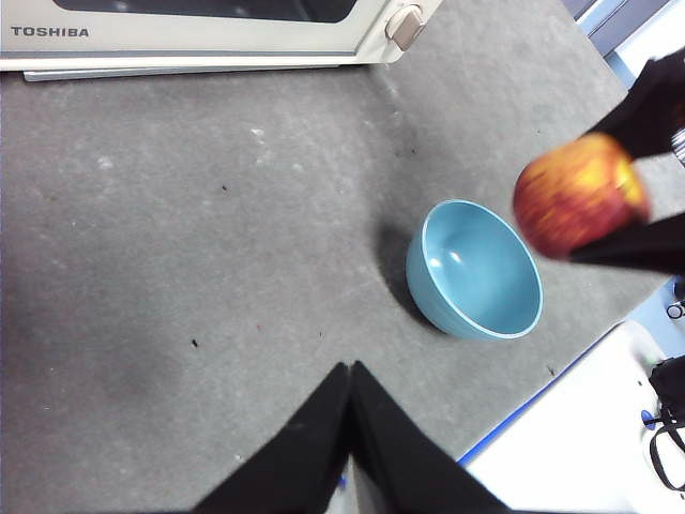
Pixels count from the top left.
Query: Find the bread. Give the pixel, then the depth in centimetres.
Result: Bread not visible
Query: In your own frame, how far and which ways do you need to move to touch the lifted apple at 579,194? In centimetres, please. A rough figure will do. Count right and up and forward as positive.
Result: +11, +2, +12
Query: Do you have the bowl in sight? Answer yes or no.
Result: Yes
